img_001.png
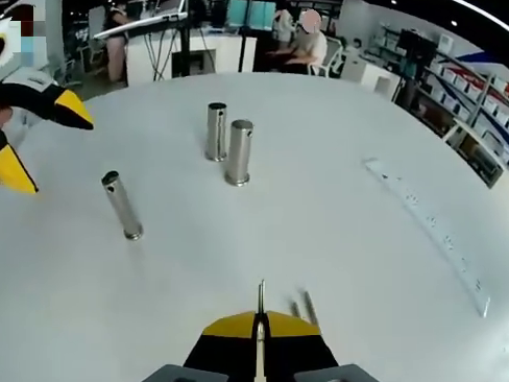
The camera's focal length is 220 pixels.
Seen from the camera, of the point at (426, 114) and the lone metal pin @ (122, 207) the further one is the point at (426, 114).
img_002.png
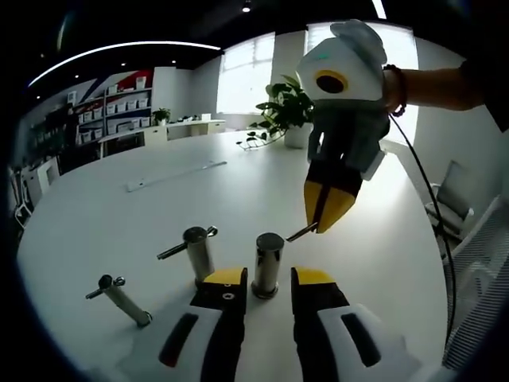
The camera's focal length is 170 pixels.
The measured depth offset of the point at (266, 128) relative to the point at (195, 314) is 628mm.
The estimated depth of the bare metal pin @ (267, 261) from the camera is 112mm.
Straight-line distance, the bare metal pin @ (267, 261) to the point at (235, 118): 3928mm.
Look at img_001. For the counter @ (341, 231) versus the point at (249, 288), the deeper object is the counter @ (341, 231).
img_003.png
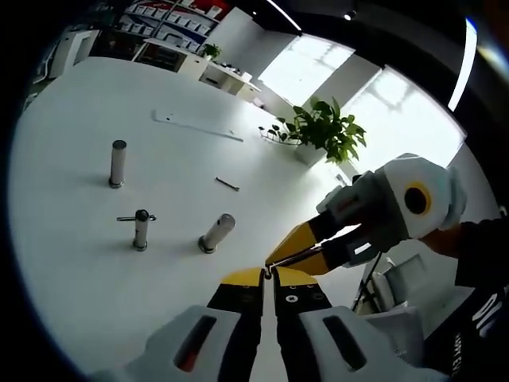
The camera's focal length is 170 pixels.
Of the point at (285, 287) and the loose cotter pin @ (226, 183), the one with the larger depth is the loose cotter pin @ (226, 183).
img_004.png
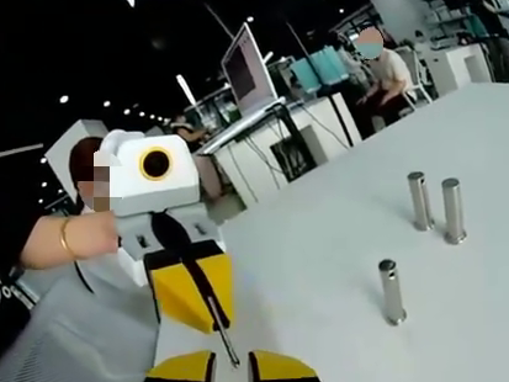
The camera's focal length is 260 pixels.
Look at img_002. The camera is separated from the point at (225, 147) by 696mm.
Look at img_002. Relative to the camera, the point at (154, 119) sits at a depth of 2548mm.
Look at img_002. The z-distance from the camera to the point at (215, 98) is 3822mm.
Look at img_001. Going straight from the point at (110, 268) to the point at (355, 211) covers 247mm.
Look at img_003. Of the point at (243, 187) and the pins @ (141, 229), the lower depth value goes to the pins @ (141, 229).
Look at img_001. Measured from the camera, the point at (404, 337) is 127mm away.
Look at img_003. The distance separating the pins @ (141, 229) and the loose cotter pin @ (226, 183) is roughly 217mm.
